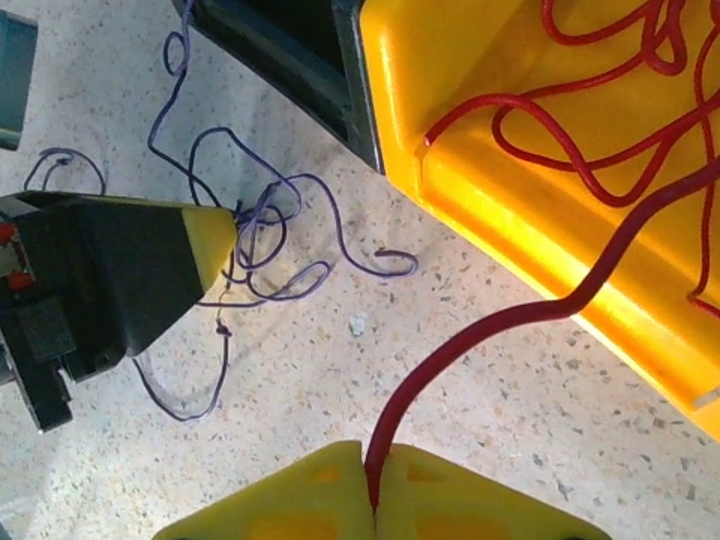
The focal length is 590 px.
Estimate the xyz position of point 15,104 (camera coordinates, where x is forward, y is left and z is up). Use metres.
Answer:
(0.183, 0.108, 0.052)

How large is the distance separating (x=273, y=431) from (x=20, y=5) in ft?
1.024

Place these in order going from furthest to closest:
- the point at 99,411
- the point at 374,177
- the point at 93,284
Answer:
the point at 99,411 > the point at 374,177 > the point at 93,284

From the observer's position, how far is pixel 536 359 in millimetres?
192

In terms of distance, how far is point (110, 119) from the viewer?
0.317m

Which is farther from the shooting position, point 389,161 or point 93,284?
point 93,284

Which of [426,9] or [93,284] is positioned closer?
[426,9]

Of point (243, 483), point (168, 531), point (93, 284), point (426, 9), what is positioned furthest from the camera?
point (243, 483)

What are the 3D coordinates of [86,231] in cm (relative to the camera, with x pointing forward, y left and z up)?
(19.1, 8.9, 1.2)

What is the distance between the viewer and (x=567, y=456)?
0.188m

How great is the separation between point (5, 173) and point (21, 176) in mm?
22

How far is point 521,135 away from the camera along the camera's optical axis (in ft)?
0.594

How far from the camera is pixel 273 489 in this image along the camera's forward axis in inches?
2.99

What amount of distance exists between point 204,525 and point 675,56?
0.530 ft

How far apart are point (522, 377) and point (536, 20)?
11.1 cm

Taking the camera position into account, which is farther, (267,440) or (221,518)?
(267,440)

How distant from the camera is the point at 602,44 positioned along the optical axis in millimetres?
170

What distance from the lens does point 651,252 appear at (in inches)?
5.82

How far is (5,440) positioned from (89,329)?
0.932 feet

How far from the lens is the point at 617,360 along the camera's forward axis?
0.584 feet

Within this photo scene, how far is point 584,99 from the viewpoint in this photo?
17.4 centimetres

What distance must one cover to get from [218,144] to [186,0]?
7.0 centimetres

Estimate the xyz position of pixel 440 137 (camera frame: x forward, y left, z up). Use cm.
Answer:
(15.8, -2.2, 3.6)
